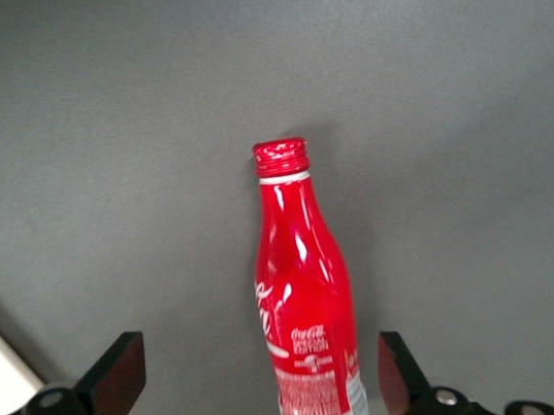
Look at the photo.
camera range to the point at column 458, row 237 (meters) = 0.242
camera range to the point at column 543, row 179 (meters) = 0.235
camera range to the point at column 19, row 28 (meters) = 0.214
camera range to the point at column 540, row 2 (meters) = 0.215
camera range to the point at column 551, row 206 (meters) = 0.239
camera range to the point at column 423, row 413 (meters) = 0.089
lens-to-point at column 220, row 215 distance (meters) = 0.237
Distance (the point at column 19, row 28, the point at column 423, row 413) (meters) = 0.258
